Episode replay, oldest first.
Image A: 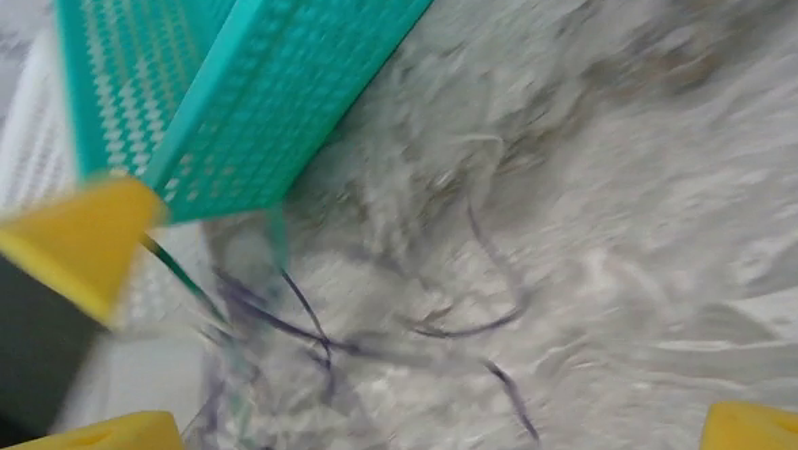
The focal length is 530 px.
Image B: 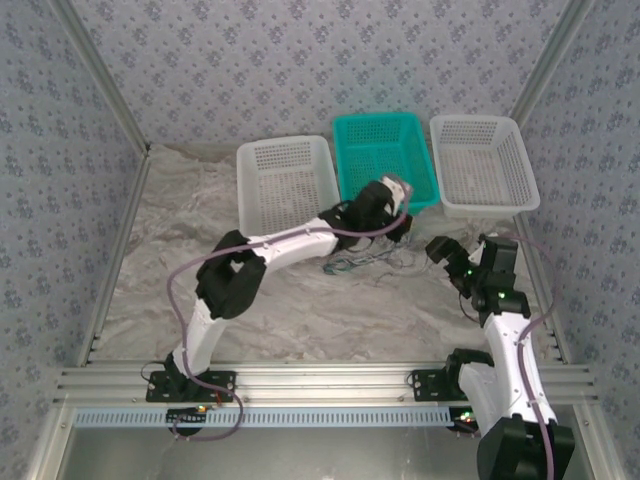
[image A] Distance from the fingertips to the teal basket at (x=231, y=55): 173 mm.
